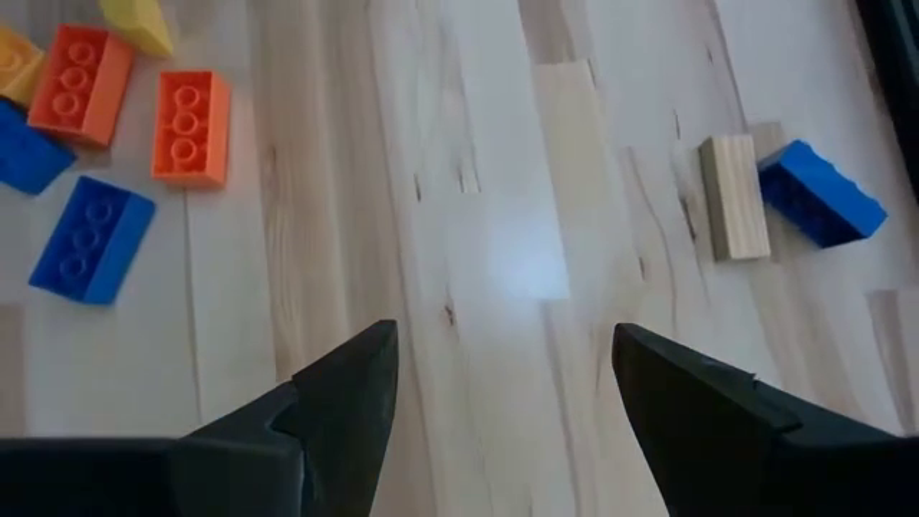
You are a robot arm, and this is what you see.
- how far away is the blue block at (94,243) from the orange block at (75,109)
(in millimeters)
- 78 millimeters
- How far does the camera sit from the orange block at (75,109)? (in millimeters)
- 258 millimeters
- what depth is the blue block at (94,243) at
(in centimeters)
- 24.8 centimeters
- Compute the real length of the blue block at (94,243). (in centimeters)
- 6.4 centimeters
